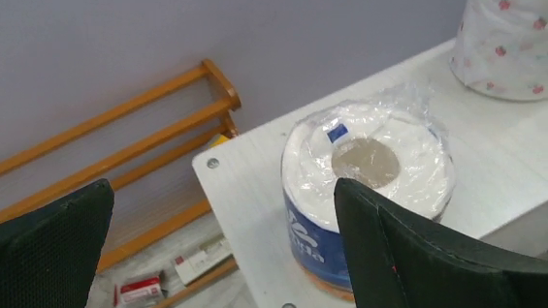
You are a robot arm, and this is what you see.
1. With columns numbered from the left edge, is the column shift that would bring the orange rack at <123, 154> to the centre negative or positive?
positive
2. After flipping this image so left swaps with right, is the orange rack at <123, 154> on the right or left?
right
